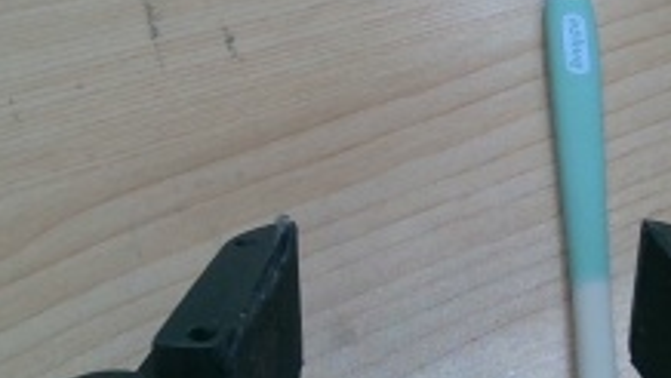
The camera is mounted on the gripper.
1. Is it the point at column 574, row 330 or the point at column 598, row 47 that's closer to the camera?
It's the point at column 574, row 330.
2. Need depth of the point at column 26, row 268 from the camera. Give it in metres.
I'd say 0.173 metres.
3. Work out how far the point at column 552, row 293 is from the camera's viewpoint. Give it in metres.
It's roughly 0.158 metres from the lens.
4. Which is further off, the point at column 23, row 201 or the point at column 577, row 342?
Looks like the point at column 23, row 201.
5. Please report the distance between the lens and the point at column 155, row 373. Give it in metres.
Estimated at 0.074 metres.
